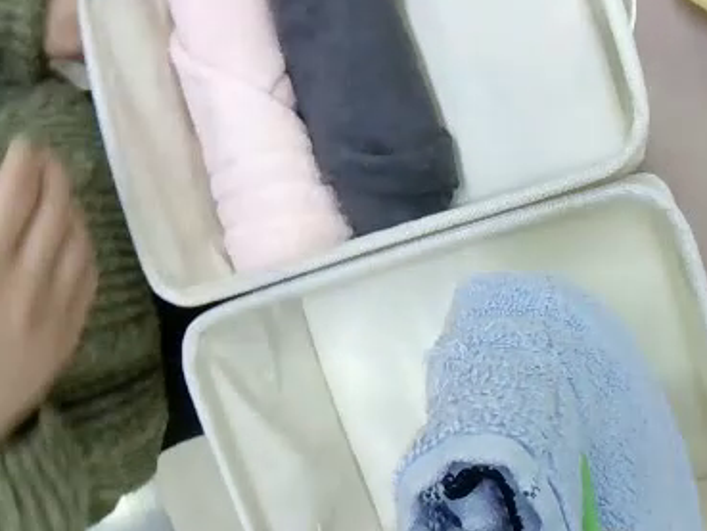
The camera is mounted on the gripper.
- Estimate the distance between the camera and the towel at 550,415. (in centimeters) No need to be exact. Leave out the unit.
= 12
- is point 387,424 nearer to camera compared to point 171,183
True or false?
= False
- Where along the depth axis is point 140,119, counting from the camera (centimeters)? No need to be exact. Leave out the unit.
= 41
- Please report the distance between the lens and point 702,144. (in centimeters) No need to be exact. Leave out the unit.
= 39
